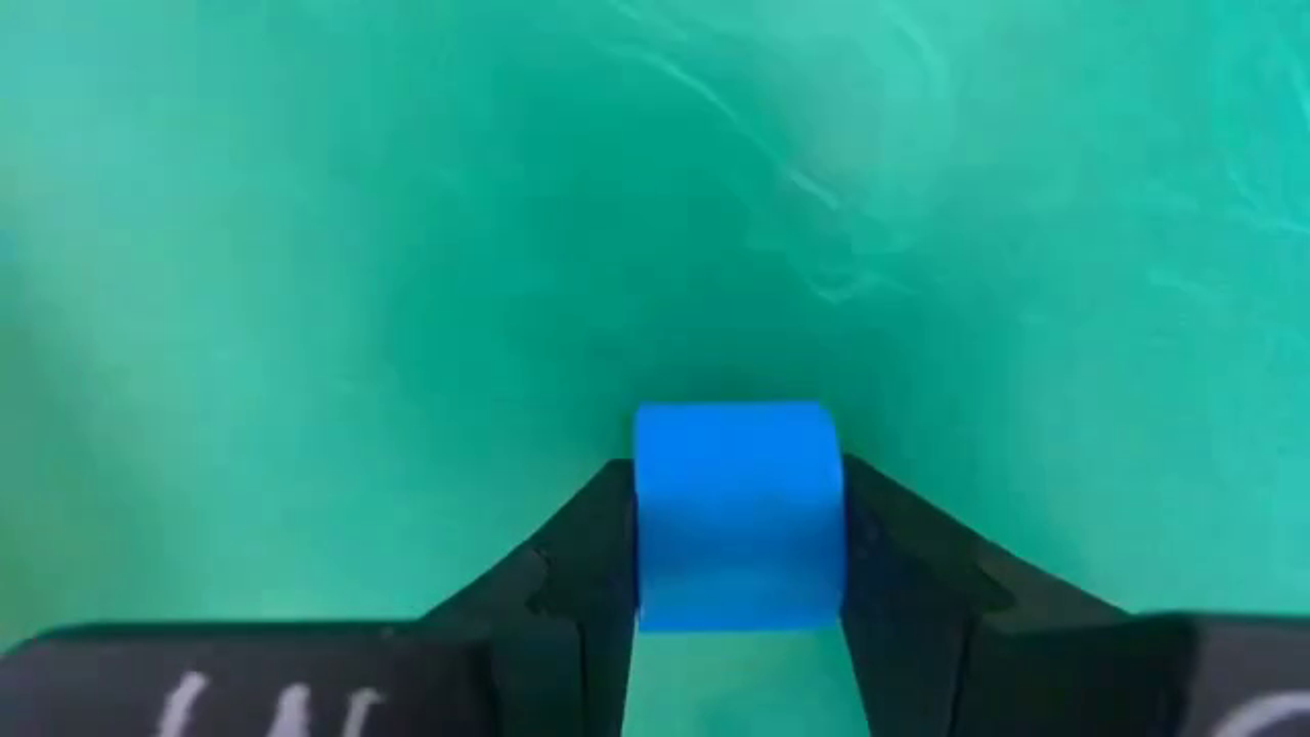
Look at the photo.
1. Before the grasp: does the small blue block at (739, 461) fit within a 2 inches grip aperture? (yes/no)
yes
